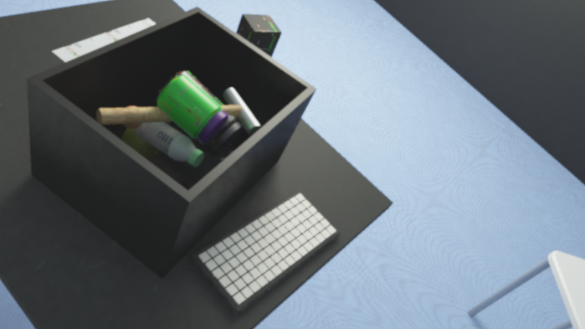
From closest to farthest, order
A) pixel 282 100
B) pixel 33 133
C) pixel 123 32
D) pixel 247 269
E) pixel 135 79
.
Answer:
pixel 33 133
pixel 247 269
pixel 135 79
pixel 282 100
pixel 123 32

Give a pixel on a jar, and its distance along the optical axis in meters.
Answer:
[192, 109], 0.747 meters

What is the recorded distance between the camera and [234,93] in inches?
35.12

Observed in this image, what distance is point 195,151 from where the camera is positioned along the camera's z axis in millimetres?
812

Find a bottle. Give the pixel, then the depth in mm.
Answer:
[170, 142], 808 mm

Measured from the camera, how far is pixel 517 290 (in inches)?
81.43

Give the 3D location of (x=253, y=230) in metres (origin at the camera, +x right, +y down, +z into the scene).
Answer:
(-0.076, 0.127, 0.884)

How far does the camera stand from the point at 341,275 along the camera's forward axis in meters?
1.76

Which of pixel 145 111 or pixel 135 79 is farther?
pixel 135 79

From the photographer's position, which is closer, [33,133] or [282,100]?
[33,133]

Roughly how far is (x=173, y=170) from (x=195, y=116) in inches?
8.51

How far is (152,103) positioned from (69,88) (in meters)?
0.28

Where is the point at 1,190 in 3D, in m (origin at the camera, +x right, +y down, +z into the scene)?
(-0.490, 0.044, 0.764)

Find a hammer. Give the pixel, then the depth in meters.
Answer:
[161,115], 0.764 meters

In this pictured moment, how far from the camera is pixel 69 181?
74.9cm

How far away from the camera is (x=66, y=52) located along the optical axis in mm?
1037

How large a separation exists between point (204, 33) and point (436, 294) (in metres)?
1.43

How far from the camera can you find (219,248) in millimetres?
830

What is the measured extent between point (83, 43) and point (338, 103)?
5.300 feet

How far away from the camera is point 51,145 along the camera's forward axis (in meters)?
0.72
